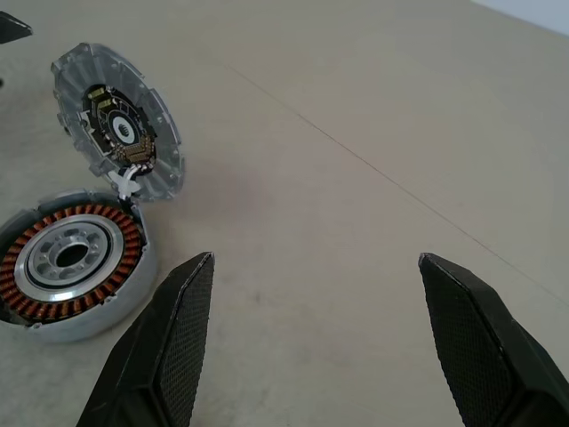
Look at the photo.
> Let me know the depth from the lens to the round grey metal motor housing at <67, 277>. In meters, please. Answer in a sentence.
The round grey metal motor housing at <67, 277> sits 0.198 meters from the camera.
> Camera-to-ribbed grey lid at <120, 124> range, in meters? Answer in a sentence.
In this image, the depth of the ribbed grey lid at <120, 124> is roughly 0.195 meters.
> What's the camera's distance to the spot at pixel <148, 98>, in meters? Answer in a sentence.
From the lens, the spot at pixel <148, 98> is about 0.170 meters away.
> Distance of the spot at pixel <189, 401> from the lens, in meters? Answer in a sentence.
Measured from the camera, the spot at pixel <189, 401> is 0.078 meters away.
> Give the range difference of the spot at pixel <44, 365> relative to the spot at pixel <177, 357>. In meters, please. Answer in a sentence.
The spot at pixel <44, 365> sits deeper in the scene than the spot at pixel <177, 357>, by 0.111 meters.
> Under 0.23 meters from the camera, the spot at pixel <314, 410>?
Yes
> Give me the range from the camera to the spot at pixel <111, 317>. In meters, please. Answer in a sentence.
The spot at pixel <111, 317> sits 0.188 meters from the camera.
